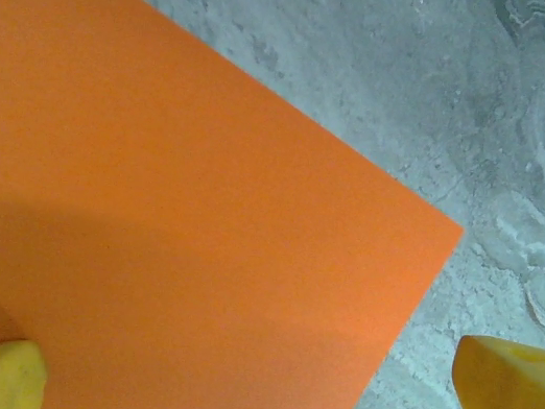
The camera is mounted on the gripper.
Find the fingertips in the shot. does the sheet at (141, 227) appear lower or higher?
Higher
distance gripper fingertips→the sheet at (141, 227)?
About 3.8 cm
